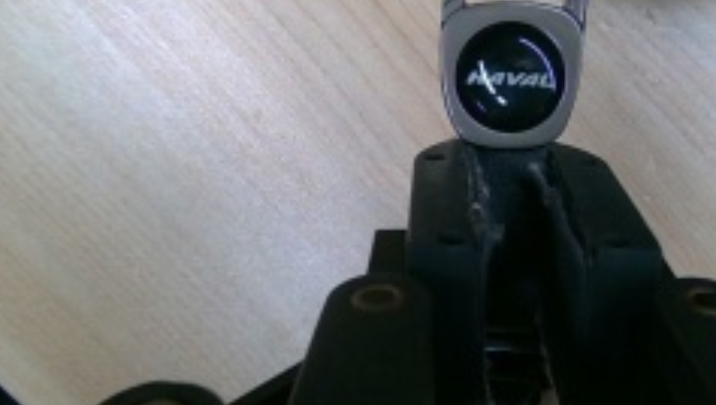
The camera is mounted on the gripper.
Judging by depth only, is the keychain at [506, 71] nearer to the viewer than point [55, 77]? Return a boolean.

true

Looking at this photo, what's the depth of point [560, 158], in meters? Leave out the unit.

0.093

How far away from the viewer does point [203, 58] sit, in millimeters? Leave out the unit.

175

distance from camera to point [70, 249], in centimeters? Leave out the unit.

18.9

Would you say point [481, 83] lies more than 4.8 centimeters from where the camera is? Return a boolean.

true

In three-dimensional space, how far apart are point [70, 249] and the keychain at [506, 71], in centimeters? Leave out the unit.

14.6

